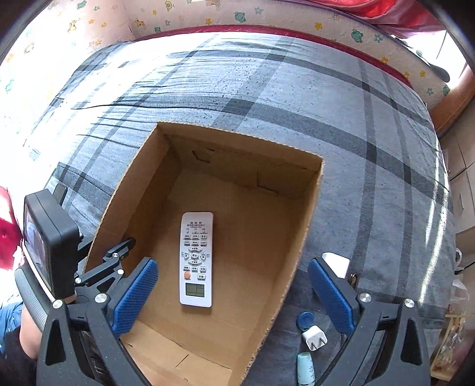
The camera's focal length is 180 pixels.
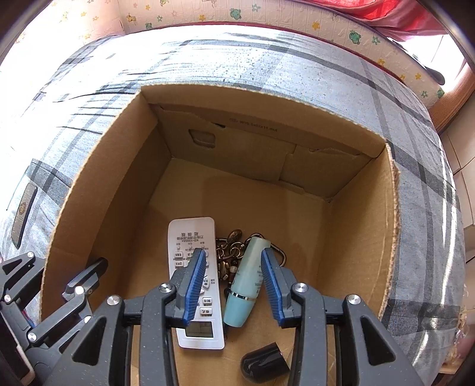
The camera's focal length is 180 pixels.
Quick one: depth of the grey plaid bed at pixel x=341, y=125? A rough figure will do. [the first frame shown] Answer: 33 cm.
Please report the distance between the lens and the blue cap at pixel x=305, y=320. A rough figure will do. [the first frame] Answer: Approximately 21 cm.
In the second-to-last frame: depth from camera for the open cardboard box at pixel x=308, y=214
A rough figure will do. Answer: Approximately 16 cm.
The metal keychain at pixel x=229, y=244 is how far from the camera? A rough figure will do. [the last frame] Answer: Looks like 18 cm.
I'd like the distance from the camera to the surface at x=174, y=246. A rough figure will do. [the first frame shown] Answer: It's roughly 27 cm from the lens.
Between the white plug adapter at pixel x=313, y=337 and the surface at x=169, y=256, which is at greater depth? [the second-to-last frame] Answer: The farther one is the surface at x=169, y=256.
